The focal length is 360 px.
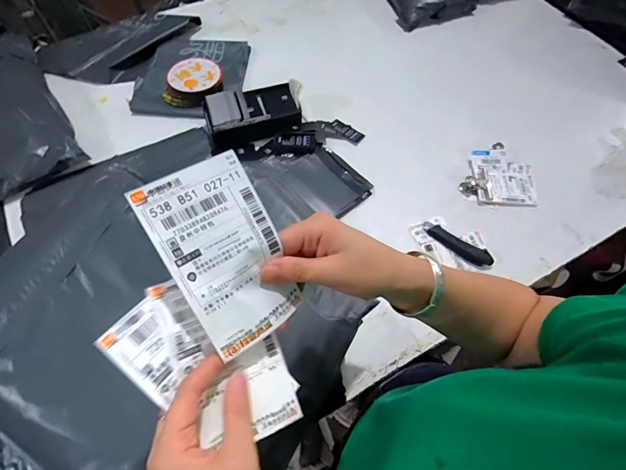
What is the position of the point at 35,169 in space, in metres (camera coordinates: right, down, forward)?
(-0.592, -0.139, 0.767)

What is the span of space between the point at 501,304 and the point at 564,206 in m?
0.556

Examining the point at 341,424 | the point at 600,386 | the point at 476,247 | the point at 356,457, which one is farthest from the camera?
the point at 341,424

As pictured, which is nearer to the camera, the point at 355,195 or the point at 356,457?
the point at 356,457

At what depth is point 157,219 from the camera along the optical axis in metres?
0.229

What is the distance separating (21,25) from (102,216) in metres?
0.859

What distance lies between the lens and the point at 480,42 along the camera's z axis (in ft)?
3.690

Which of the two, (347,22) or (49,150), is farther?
(347,22)

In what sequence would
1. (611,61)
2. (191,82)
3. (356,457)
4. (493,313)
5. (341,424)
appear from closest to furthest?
(356,457), (493,313), (191,82), (611,61), (341,424)

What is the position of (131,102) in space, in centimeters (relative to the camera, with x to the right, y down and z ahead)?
(-45.5, -33.1, 90.2)

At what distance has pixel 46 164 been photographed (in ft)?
2.531

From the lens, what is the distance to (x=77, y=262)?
1.496 feet

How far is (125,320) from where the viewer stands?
0.818ft

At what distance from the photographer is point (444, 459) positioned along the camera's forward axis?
0.241m

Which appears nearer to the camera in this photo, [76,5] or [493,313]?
[493,313]

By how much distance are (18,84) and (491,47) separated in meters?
1.288

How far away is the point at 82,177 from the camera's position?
760 mm

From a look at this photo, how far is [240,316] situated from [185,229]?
0.230 feet

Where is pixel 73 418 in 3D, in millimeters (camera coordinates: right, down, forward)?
(-248, 190, 373)

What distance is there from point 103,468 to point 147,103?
80.3 centimetres

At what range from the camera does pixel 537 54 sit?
1.092 meters

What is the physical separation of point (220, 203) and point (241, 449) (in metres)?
0.156

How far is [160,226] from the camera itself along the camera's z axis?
22.9cm
